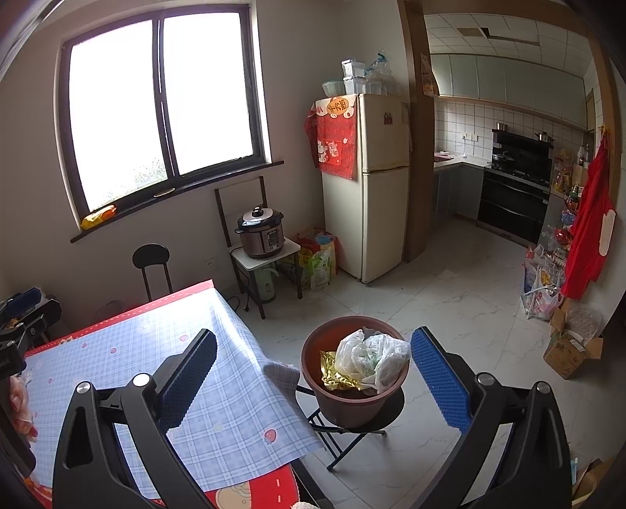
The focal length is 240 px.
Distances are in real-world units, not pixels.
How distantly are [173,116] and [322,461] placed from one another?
2.123 meters

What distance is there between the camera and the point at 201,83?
1199 mm

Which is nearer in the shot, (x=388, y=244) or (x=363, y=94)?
(x=363, y=94)

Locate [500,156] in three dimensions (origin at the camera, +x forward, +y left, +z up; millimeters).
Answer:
(2066, -2315, 1272)

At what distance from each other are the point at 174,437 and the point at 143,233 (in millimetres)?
1324

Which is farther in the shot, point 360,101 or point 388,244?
point 388,244

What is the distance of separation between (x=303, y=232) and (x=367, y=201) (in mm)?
727

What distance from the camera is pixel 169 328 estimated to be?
1.978 ft

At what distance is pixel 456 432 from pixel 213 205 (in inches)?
77.24

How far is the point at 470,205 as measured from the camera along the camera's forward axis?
258.1 cm

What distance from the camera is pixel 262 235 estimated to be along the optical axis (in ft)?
4.539

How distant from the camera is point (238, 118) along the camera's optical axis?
1506 millimetres

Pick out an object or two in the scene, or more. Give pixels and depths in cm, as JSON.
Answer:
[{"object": "crumpled white plastic bag", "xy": [372, 358], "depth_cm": 50.3}, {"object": "gold foil wrapper", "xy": [335, 378], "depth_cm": 51.2}, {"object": "brown pot", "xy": [344, 409], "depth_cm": 46.6}, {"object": "black folding stool", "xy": [352, 431], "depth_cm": 58.7}]

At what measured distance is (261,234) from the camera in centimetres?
137.6

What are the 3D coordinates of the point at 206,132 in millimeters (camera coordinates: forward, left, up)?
(1401, 735, 896)

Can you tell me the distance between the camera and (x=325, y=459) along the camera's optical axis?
80.4cm

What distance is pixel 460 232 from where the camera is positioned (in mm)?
2472

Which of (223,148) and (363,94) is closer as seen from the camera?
(363,94)
